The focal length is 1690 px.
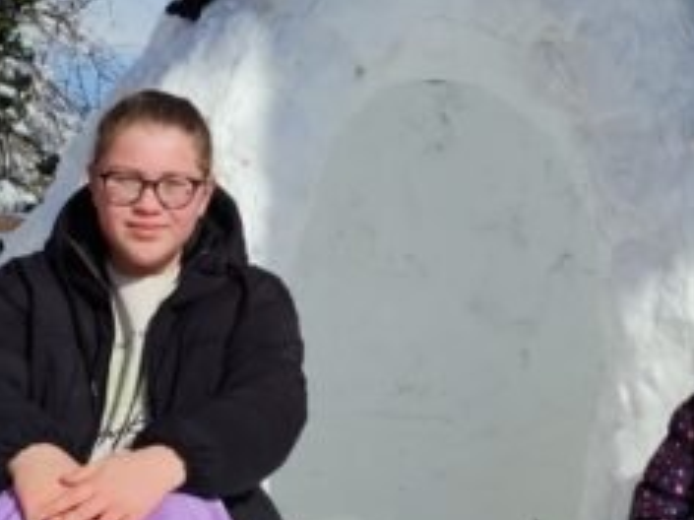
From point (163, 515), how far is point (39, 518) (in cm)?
15

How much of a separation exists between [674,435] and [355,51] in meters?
0.89

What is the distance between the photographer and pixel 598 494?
8.65ft

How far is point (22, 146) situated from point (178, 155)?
18.7ft

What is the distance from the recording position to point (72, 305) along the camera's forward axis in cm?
225

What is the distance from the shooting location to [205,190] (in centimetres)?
225

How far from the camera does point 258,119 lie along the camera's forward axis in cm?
280

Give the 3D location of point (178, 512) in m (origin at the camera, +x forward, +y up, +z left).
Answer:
(2.04, -0.30, 0.20)

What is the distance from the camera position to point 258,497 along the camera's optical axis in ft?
7.29

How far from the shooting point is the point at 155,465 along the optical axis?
6.65 feet

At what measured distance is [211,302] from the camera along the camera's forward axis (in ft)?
7.39

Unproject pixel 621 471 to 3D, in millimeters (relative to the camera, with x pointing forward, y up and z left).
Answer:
(2607, -321, -420)

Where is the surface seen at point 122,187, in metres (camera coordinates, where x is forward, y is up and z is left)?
(2.19, 0.09, 0.29)

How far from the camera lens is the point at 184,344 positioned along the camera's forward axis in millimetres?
2237

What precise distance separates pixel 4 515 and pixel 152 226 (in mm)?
416

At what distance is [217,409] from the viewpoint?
6.96 feet
